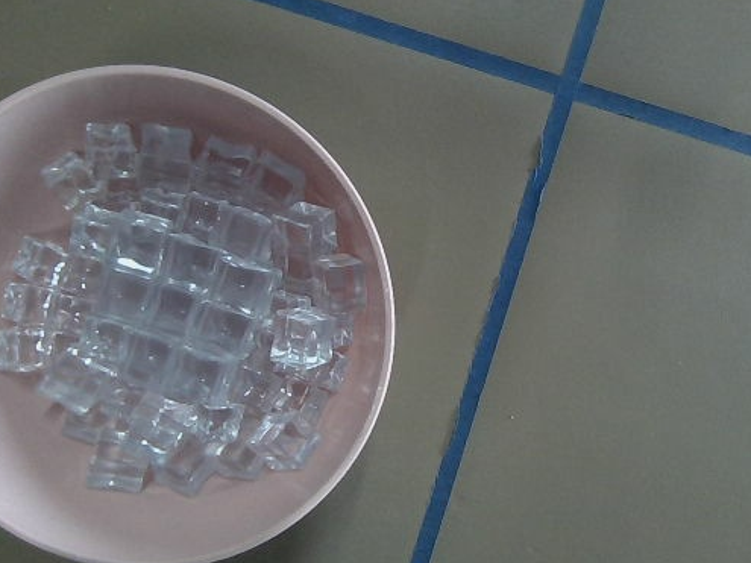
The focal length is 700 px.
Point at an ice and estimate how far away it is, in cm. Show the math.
Location: (67, 178)
Edges: (53, 192), (90, 167)
Apparent size = √((90 − 53)² + (192 − 167)²) = 45 px
Physical size ≈ 2.1 cm
Distance from the camera = focal length × physical size ÷ apparent size = 700 × 2.1 ÷ 45 = 32.7 cm
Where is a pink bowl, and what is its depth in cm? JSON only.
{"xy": [23, 469], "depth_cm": 31.5}
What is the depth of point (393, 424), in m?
0.38
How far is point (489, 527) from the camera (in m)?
0.39
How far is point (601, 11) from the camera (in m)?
0.37
